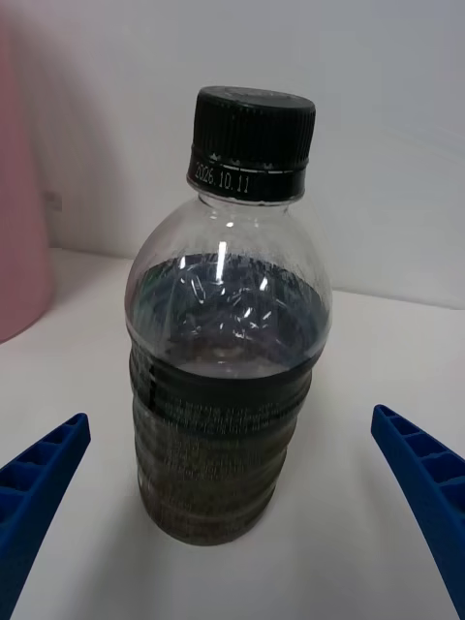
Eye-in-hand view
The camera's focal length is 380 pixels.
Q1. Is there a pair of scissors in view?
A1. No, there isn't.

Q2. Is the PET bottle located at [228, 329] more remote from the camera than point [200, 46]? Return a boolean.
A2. False

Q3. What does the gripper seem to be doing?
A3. It seems to be lining up to grasp the object between its jaws.

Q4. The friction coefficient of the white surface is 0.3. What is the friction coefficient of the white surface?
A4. The white surface has a friction coefficient of 0.3.

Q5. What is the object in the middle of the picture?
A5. A plastic bottle with a black cap

